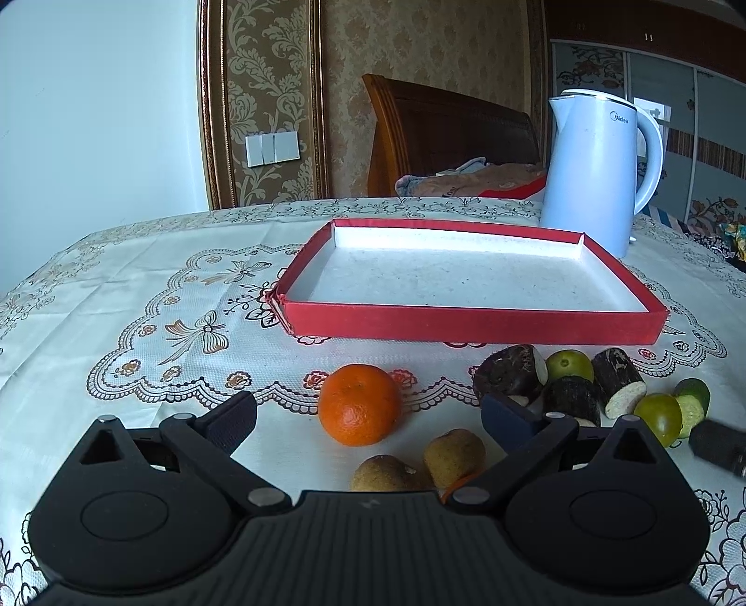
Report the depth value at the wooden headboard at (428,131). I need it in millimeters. around 1317 millimeters
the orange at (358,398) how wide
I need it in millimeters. around 42 millimeters
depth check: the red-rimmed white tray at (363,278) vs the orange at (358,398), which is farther the red-rimmed white tray
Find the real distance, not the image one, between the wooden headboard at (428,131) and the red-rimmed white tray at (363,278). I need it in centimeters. around 123.7 centimeters
